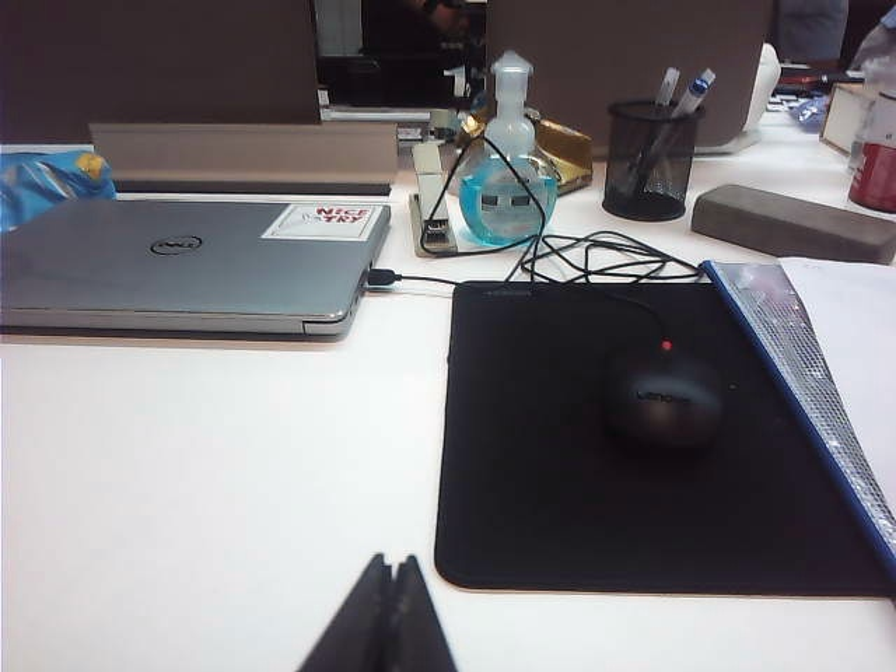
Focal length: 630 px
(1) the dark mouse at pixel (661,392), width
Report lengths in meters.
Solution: 0.061
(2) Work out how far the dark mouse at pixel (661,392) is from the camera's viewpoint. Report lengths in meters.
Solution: 0.335
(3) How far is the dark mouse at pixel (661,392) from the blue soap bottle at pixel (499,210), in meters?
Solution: 0.277
